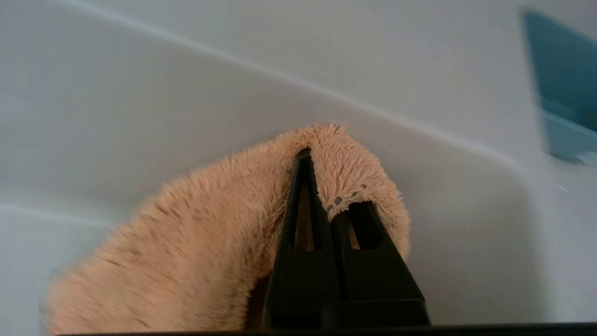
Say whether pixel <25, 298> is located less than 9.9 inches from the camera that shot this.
Yes.
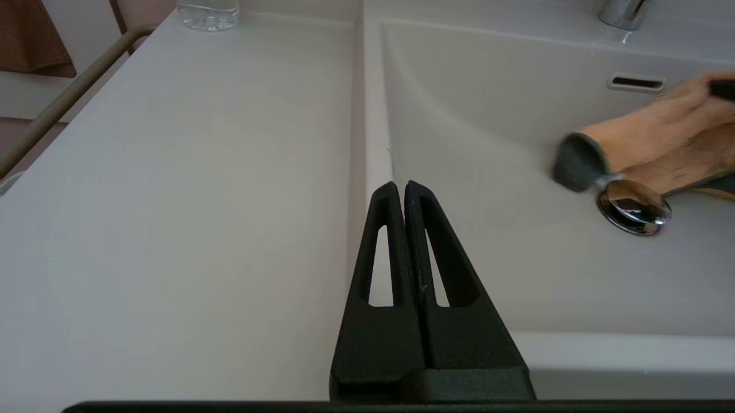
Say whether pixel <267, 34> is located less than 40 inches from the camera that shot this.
Yes.
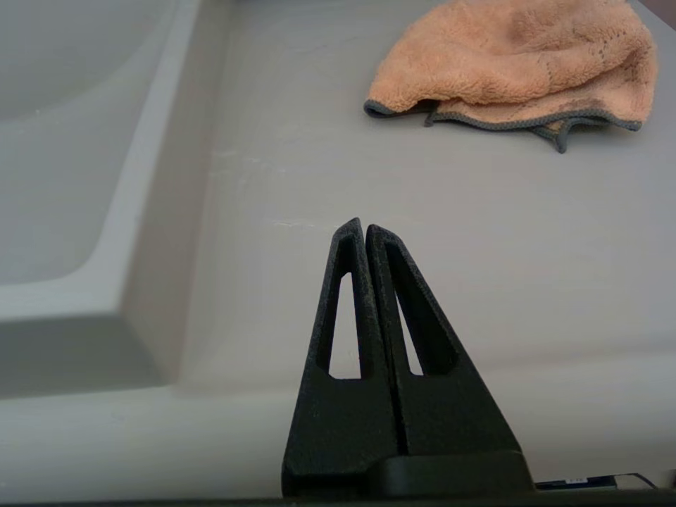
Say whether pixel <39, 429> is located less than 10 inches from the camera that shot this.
Yes.
